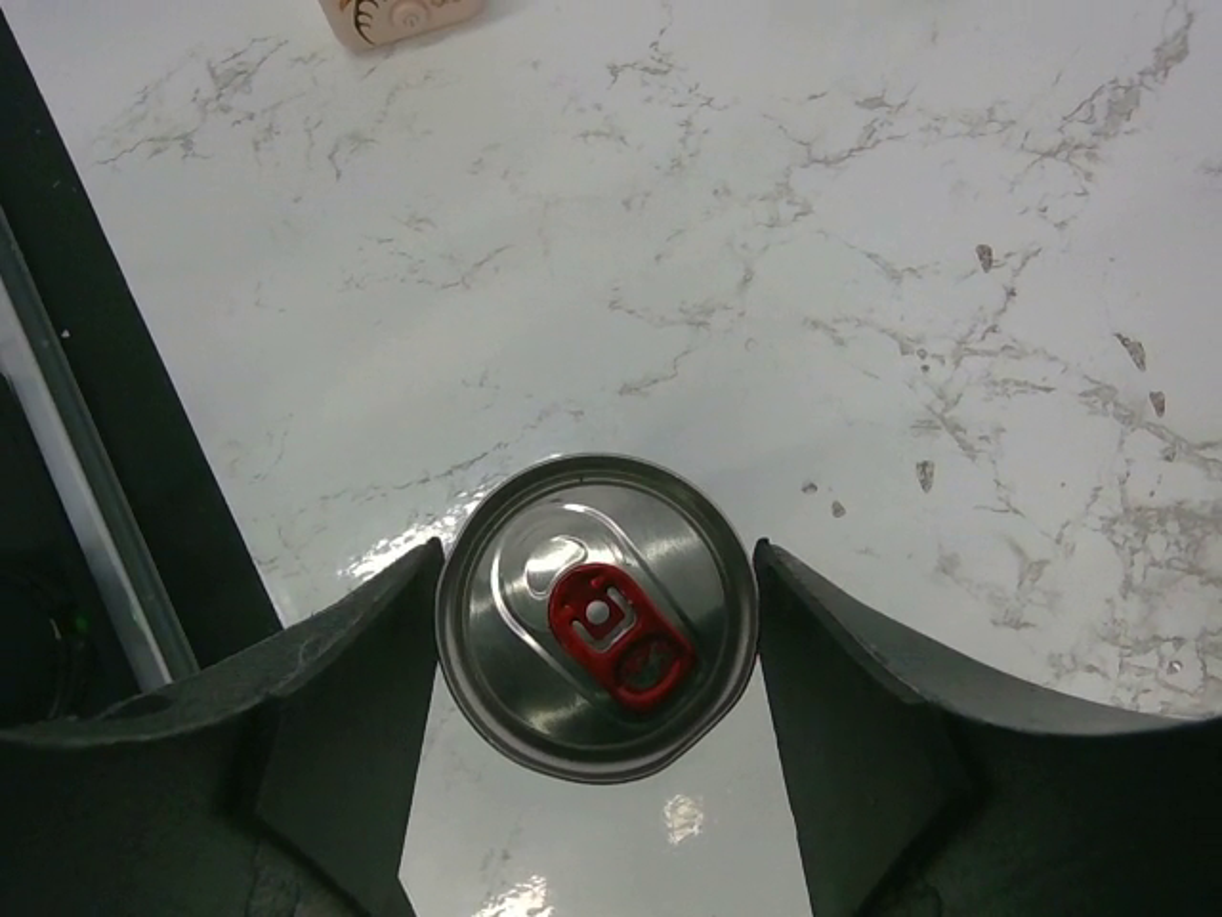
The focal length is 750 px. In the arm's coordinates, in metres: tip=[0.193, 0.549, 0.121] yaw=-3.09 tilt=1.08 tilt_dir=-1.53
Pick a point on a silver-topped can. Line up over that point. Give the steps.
Silver-topped can: at (596, 614)
Where the gripper would land: (598, 564)
Gap right in the image ≈ -0.001 m
Gap up in the image ≈ -0.010 m
Image right, in the arm's axes = (cos(yaw), sin(yaw)) = (cos(-3.09), sin(-3.09)) = (-0.999, -0.052)
Image up, in the arm's axes = (-sin(yaw), cos(yaw)) = (0.052, -0.999)
Move = gap right · image right + gap up · image up = -0.001 · (-0.999, -0.052) + (-0.010) · (0.052, -0.999) = (0.000, 0.010) m
Goal = tip + move = (0.193, 0.549) + (0.000, 0.010) = (0.193, 0.559) m
Distance to move = √(0.000² + 0.010²) = 0.010 m
Lined up before moving (within 0.02 m)? 0.010 < 0.02, so yes
